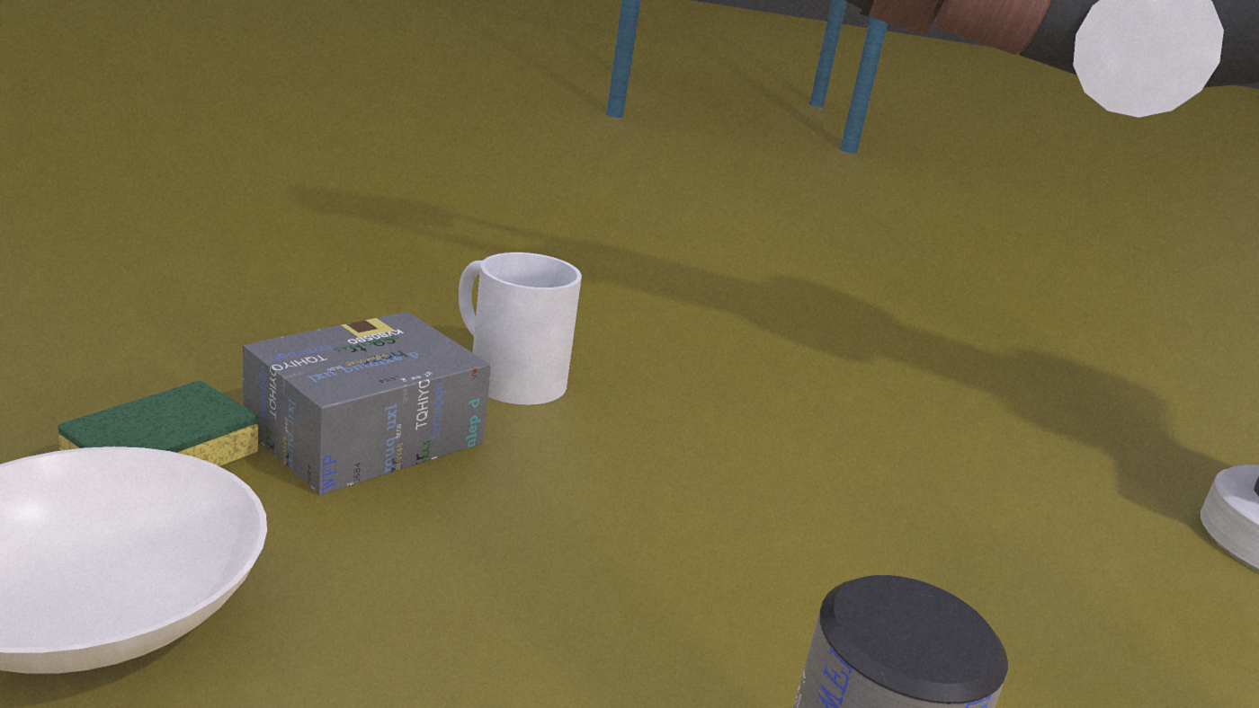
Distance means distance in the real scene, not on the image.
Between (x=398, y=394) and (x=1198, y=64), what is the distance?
20.60 inches

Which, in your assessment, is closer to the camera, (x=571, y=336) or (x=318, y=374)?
(x=318, y=374)

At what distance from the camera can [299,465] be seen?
611 mm

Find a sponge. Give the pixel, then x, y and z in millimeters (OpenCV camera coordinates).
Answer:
(171, 425), at (-260, 41, 596)

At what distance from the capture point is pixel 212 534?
1.726ft

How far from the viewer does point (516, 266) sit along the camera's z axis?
0.764 m

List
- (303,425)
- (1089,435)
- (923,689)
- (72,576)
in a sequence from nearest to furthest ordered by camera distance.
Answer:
1. (923,689)
2. (72,576)
3. (303,425)
4. (1089,435)

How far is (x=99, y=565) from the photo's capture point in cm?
51.3

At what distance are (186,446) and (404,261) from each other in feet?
1.309

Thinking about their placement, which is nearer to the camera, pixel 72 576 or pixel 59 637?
pixel 59 637

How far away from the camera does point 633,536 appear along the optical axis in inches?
24.00

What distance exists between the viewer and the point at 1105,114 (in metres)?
2.512

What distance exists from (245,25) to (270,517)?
1600mm

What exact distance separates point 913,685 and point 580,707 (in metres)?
0.186

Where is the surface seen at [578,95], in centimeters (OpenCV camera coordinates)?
(-8.6, -43.9, 178.2)

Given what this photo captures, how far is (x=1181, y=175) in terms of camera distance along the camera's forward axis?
75.66 inches

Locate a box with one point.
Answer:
(364, 398)

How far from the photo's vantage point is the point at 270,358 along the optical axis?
2.038 ft

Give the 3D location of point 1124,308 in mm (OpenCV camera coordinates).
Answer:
(539, -49, 1143)
